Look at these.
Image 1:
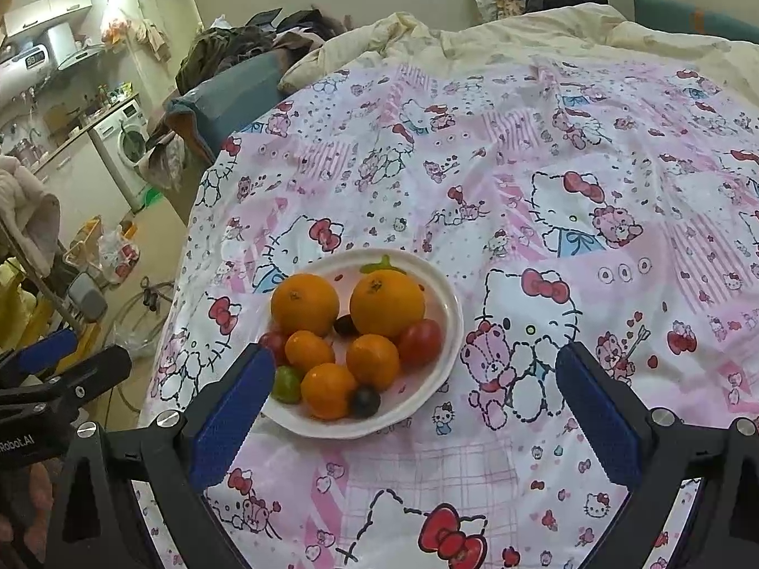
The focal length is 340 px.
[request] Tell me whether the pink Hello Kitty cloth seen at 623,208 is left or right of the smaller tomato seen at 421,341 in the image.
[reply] right
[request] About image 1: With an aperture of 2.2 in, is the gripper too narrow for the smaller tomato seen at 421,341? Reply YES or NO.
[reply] NO
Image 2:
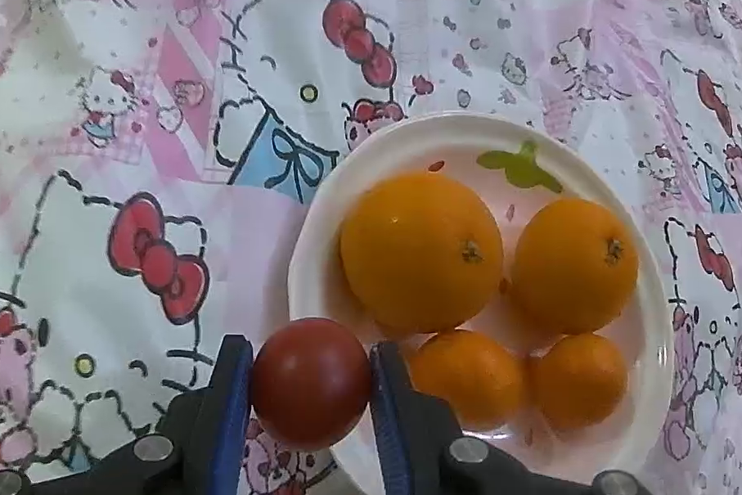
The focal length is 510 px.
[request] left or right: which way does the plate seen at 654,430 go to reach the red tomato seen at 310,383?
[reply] left
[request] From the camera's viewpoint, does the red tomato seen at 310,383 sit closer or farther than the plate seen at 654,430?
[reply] closer
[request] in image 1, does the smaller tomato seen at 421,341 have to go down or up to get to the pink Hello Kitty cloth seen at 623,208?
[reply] up
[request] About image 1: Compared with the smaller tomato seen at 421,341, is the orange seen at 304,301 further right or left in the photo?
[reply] left
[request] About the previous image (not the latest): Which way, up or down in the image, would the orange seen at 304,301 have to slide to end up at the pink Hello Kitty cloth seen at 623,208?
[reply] up
